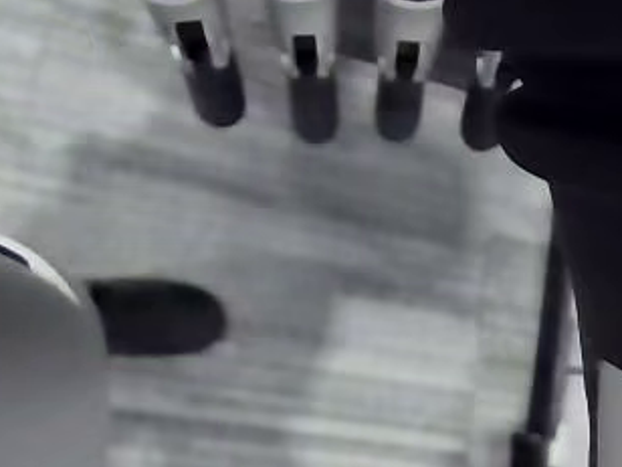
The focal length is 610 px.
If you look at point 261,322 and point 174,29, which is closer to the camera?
point 174,29

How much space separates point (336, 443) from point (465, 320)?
192 millimetres

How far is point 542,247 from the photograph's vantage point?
0.690 meters

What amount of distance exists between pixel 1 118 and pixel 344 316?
0.373m

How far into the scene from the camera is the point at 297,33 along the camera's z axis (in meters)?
0.195

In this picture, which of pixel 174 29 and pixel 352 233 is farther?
pixel 352 233

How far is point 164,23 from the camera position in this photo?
0.453 feet

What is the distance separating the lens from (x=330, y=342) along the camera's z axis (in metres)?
0.616

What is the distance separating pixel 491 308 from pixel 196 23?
584 mm

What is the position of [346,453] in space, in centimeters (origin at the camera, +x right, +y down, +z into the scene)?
(3.7, 22.1, 60.0)

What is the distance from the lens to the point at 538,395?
0.650m

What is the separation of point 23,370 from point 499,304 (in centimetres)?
57.3

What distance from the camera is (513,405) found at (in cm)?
64.8

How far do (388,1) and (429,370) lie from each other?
0.543 metres

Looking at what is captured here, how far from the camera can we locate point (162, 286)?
0.593 m

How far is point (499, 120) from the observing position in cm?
6.8

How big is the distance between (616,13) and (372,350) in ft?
1.955

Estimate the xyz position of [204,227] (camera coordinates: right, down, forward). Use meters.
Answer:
(-0.102, -0.005, 0.612)

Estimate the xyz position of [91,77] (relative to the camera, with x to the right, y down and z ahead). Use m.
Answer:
(-0.210, -0.150, 0.619)

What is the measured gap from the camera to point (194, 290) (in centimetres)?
59.8
